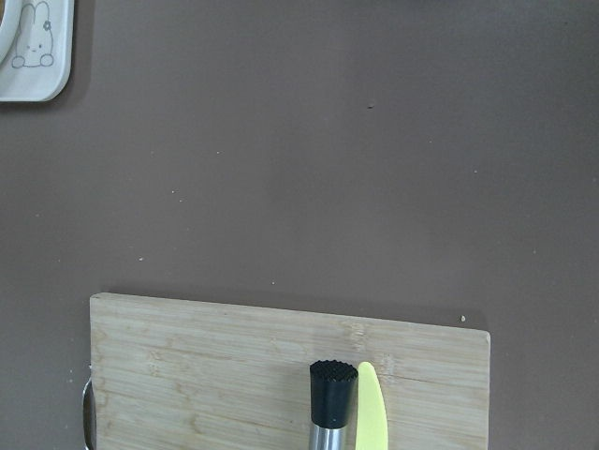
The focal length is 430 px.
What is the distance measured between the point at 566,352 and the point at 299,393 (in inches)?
7.02

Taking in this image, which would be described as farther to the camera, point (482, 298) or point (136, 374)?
point (136, 374)

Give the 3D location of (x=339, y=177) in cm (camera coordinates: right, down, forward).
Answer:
(2.9, -3.4, 32.0)

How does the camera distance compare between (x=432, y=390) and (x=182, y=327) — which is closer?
(x=432, y=390)

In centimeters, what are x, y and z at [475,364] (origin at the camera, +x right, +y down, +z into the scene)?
(11.0, 8.9, 27.3)

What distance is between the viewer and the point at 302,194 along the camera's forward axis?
332 mm

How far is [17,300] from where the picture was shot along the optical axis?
1.483 ft

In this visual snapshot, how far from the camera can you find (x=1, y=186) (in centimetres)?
45.7

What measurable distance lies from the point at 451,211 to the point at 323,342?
0.128 m

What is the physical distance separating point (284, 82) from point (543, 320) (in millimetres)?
246

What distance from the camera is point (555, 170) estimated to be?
269mm

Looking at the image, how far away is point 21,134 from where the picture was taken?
44.4 cm

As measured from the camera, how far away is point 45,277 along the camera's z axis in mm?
436

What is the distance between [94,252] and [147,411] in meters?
0.153

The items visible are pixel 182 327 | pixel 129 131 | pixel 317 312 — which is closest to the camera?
pixel 317 312

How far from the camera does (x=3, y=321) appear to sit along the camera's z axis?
18.13 inches

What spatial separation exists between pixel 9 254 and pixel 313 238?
1.118ft

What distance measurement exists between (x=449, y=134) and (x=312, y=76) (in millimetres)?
110

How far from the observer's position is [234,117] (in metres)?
0.352

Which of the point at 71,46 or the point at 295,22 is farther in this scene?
the point at 71,46

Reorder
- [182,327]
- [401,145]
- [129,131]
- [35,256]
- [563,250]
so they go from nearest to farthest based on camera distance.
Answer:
[563,250], [401,145], [182,327], [129,131], [35,256]

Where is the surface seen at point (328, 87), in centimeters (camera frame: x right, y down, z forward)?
(2.0, -10.1, 32.2)

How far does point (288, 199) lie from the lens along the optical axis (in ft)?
1.102
